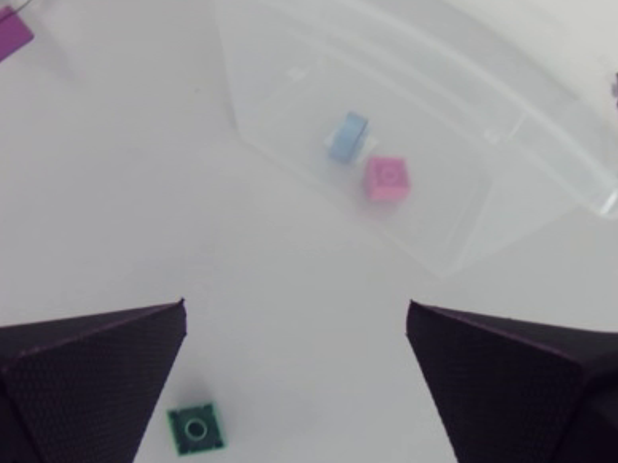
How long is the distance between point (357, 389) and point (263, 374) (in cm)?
6.6

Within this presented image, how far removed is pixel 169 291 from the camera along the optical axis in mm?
248

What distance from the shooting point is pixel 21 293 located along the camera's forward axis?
22.4cm

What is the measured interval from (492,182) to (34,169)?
0.380m

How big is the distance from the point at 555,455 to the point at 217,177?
29.4cm

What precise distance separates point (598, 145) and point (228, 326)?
56.8cm

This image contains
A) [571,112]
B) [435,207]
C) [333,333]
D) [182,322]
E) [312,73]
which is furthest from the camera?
[571,112]

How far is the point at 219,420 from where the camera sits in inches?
8.37

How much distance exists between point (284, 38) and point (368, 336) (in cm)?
20.7

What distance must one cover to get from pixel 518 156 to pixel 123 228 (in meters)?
0.275

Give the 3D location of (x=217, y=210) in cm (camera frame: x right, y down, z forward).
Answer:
(-7.3, -1.6, 28.2)

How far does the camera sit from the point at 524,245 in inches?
12.11

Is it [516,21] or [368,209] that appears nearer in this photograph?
[368,209]

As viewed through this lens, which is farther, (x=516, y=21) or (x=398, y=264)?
(x=516, y=21)

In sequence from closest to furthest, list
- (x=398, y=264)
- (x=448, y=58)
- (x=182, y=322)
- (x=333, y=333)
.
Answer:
1. (x=182, y=322)
2. (x=448, y=58)
3. (x=333, y=333)
4. (x=398, y=264)

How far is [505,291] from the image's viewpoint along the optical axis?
0.930ft

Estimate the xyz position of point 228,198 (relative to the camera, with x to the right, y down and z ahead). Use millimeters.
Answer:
(-65, -27, 289)

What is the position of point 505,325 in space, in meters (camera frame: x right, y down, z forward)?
(0.041, 0.020, 0.066)

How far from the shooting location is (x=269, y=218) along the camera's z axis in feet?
0.938

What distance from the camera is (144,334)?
77 mm

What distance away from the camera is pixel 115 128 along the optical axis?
1.009 feet

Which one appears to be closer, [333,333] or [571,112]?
[333,333]

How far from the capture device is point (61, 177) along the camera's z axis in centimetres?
27.6
